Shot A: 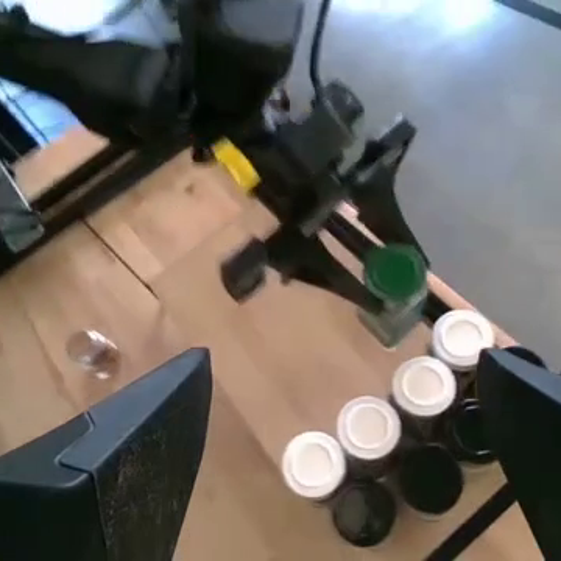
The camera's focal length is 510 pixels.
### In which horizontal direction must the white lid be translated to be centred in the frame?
left

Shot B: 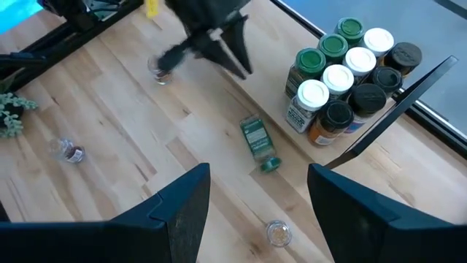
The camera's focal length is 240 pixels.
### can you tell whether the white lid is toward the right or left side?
right

